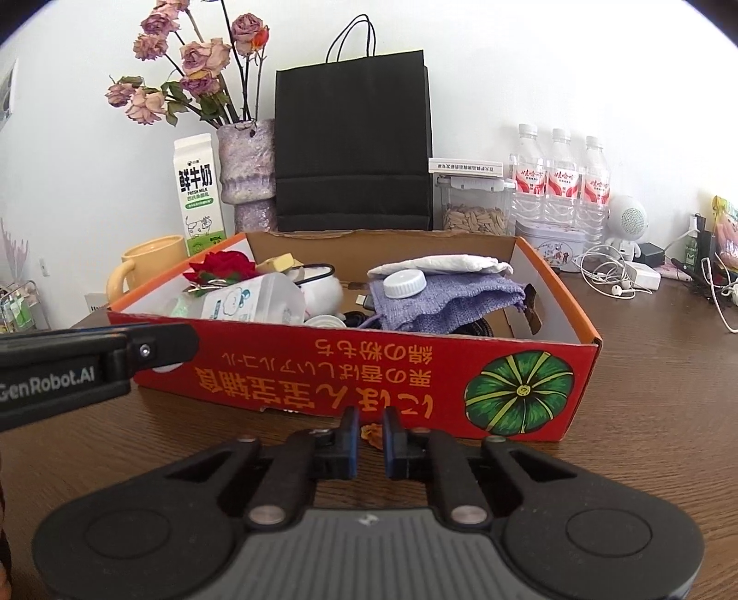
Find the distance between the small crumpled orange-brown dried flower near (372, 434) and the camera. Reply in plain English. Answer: The distance between the lens and the small crumpled orange-brown dried flower near (372, 434) is 18.9 cm.
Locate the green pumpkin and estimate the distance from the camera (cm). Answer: (519, 393), 16.5 cm
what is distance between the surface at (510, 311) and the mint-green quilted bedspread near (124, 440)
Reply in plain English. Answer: No mint-green quilted bedspread in view, so I can't say.
